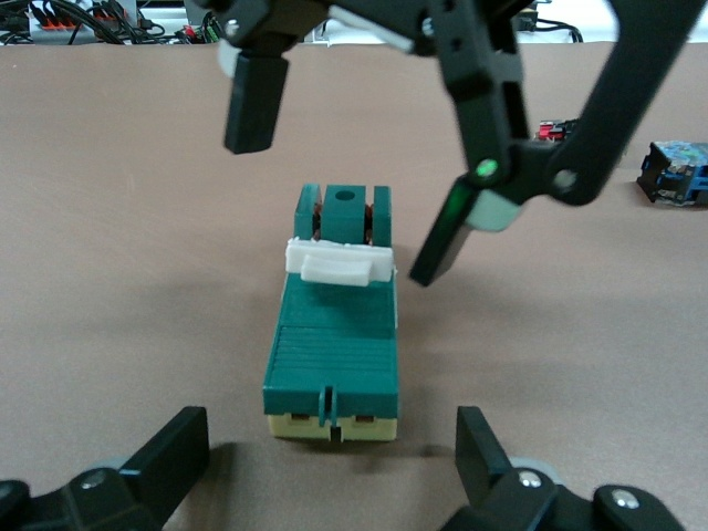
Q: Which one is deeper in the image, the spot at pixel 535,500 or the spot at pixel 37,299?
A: The spot at pixel 37,299
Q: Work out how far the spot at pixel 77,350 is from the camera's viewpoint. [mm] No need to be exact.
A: 183 mm
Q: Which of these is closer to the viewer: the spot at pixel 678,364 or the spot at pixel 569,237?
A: The spot at pixel 678,364
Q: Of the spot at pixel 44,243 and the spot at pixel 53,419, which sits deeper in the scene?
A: The spot at pixel 44,243
